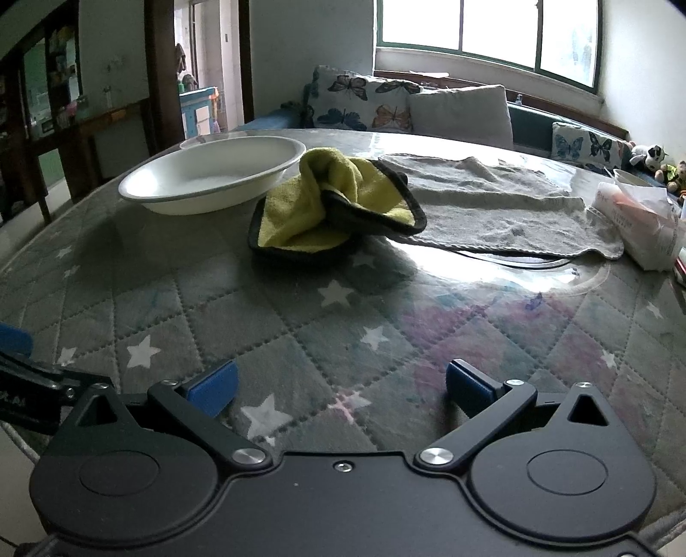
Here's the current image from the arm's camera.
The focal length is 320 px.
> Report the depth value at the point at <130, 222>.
roughly 0.30 meters
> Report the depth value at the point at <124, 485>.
roughly 0.04 meters
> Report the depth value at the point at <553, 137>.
roughly 1.48 meters
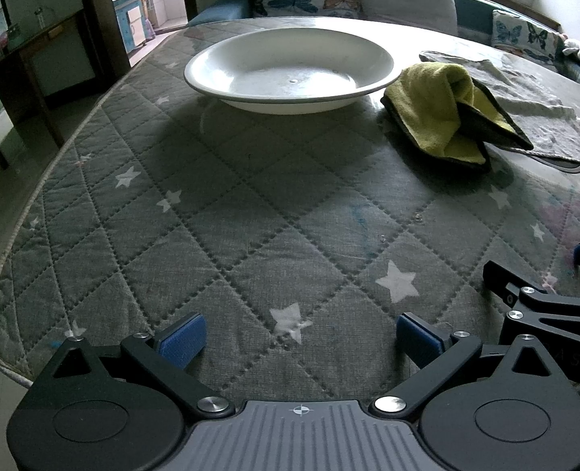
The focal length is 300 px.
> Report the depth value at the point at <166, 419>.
roughly 0.05 meters
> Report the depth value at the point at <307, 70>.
roughly 0.32 meters
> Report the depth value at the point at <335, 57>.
roughly 0.32 meters
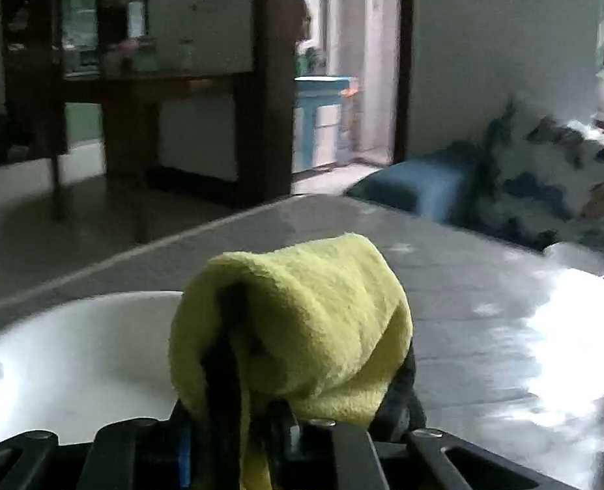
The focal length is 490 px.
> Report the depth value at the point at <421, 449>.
roughly 0.08 meters
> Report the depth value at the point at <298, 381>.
roughly 0.11 meters
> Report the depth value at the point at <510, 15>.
roughly 1.61 meters
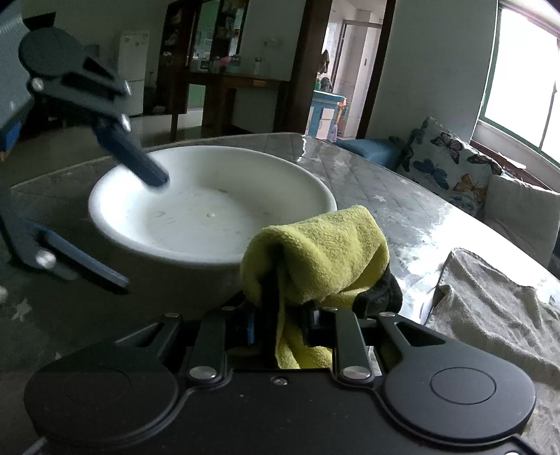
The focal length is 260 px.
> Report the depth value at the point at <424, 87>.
roughly 1.41 meters
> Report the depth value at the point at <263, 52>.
roughly 2.16 meters
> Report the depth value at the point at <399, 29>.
roughly 1.35 meters
